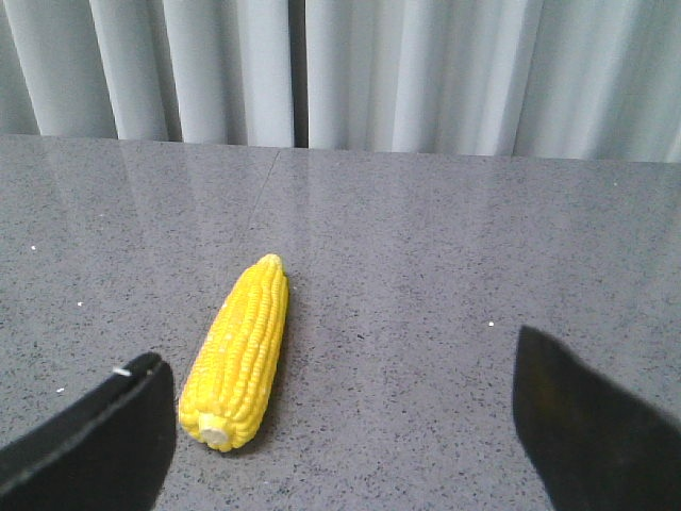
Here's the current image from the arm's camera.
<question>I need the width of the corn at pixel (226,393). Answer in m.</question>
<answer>~0.049 meters.</answer>
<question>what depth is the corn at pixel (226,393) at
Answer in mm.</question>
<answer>~303 millimeters.</answer>
